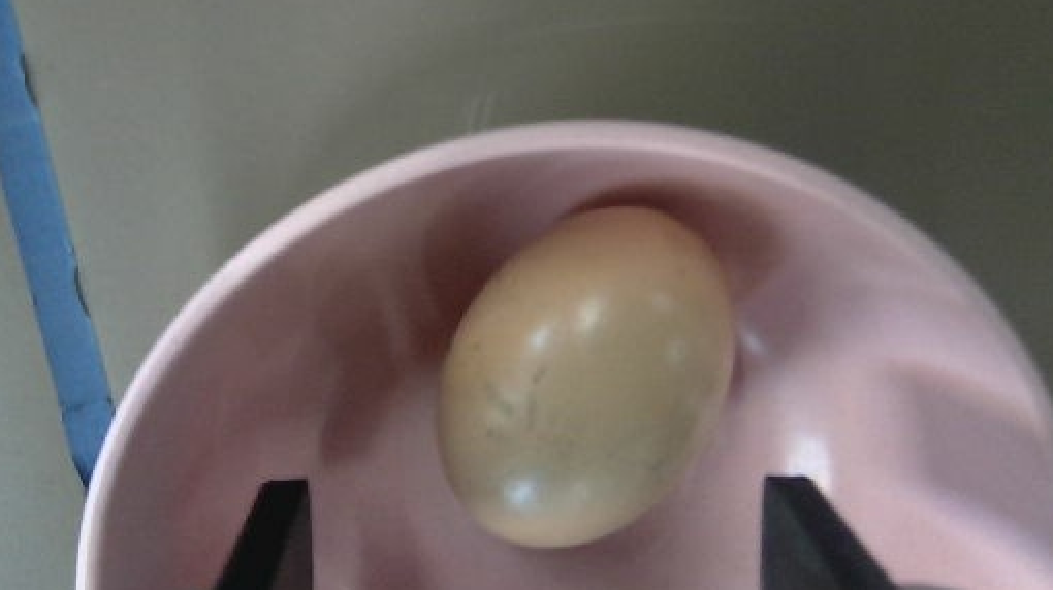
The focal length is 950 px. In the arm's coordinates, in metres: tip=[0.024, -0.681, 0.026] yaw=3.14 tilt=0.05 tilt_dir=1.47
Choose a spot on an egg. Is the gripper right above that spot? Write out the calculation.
Egg: at (589, 376)
Spot straight below the gripper: (533, 519)
Error right in the image ≈ 0.008 m
Error up in the image ≈ 0.028 m
Image right, in the arm's axes = (cos(yaw), sin(yaw)) = (cos(3.14), sin(3.14)) = (-1.000, 0.002)
Image up, in the arm's axes = (-sin(yaw), cos(yaw)) = (-0.002, -1.000)
Move = error right × image right + error up × image up = 0.008 × (-1.000, 0.002) + 0.028 × (-0.002, -1.000) = (-0.008, -0.028) m
Goal = tip + move = (0.024, -0.681) + (-0.008, -0.028) = (0.016, -0.709) m
Distance to move = √((-0.008)² + (-0.028)²) = 0.029 m
Lined up (within 0.02 m)? 0.029 ≥ 0.02, so no
